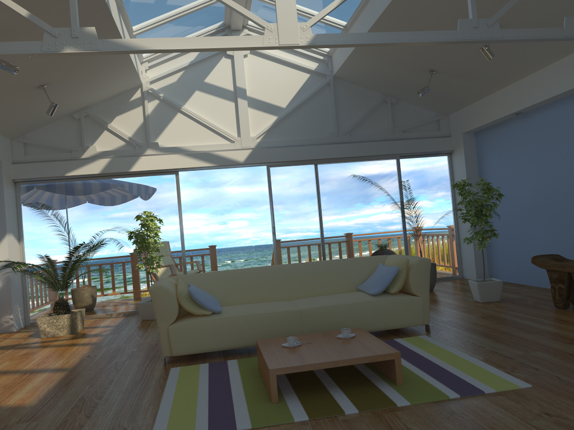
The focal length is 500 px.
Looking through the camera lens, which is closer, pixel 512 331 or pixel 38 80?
pixel 512 331

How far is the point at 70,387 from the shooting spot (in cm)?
359

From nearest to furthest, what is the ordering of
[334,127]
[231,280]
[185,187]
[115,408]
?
[115,408]
[231,280]
[334,127]
[185,187]

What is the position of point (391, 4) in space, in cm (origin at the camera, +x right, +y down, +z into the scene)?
(109, -219, 518)

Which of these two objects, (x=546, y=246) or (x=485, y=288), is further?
(x=546, y=246)

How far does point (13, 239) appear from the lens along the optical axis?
6577 millimetres

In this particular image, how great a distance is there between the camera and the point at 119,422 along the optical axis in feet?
9.23

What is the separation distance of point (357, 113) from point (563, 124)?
2.89 metres

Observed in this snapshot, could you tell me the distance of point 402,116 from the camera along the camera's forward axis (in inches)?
303

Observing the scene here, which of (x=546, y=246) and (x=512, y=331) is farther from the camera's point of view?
(x=546, y=246)

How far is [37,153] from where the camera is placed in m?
6.87

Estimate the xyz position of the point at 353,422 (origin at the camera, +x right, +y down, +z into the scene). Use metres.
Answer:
(0.34, 1.05, 2.52)

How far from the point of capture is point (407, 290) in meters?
4.46

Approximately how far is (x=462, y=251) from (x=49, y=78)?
615cm

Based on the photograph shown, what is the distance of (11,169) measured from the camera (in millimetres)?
6713

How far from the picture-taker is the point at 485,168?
7.24 m

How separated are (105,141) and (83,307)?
2.33 metres

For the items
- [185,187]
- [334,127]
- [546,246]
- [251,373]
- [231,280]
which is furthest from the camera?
[185,187]

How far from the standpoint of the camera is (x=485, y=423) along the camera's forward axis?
2.37 metres

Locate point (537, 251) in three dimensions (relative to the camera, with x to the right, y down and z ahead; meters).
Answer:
(3.15, 0.45, 6.24)

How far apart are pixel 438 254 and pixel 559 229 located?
2.13 meters

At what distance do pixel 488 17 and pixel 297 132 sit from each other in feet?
10.5

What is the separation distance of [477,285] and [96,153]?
5.24m
